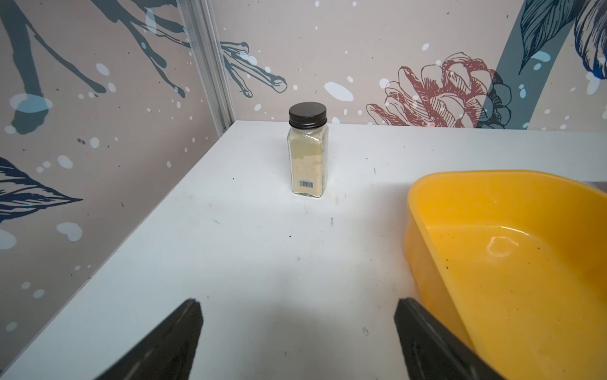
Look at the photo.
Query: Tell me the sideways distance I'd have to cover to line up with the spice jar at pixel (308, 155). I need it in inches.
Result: right by 0.4
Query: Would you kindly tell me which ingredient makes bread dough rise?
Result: Yeast, usually.
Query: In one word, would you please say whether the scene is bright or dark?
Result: Bright
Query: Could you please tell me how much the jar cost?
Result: I can't tell its price.
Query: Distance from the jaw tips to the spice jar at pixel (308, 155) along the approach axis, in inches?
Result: 6.6
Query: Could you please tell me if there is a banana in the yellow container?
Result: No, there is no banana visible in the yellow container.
